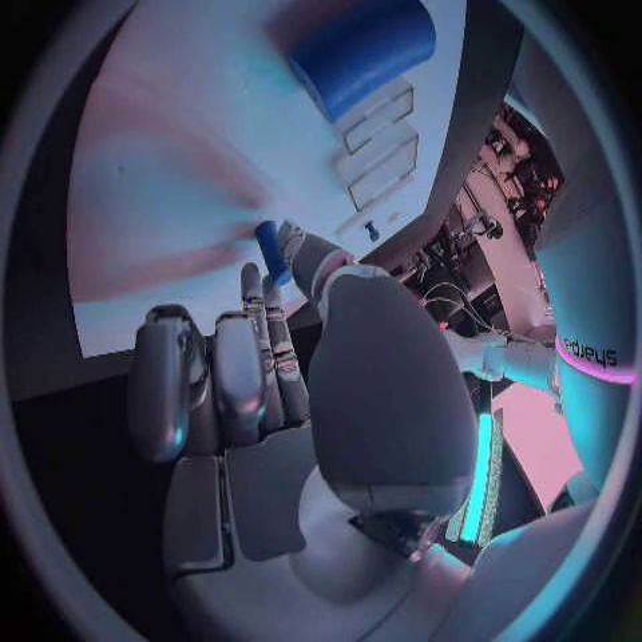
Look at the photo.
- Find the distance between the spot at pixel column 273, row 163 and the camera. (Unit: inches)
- Approximately 3.7 in
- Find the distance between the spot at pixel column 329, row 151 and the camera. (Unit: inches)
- Approximately 4.2 in
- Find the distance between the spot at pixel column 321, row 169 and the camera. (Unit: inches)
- Approximately 4.6 in
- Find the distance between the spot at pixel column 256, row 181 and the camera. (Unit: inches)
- Approximately 3.9 in
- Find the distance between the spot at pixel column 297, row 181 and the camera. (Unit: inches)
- Approximately 4.6 in
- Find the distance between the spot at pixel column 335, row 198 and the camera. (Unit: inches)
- Approximately 6.1 in
